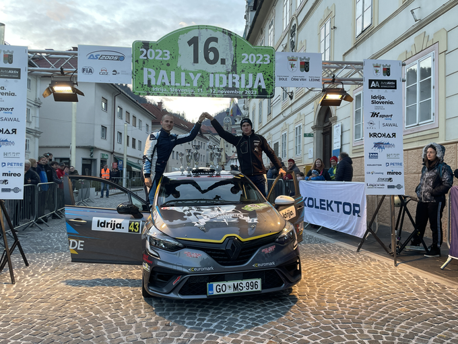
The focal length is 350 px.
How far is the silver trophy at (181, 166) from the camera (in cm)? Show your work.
Edge pixels: (181, 152), (182, 174)
Actual size ≈ 35.1 cm
Size in pixels = √((182 − 181)² + (174 − 152)²) = 22 px
Depth = focal length × actual size ÷ size in pixels = 350 × 35.1 ÷ 22 = 558.4 cm
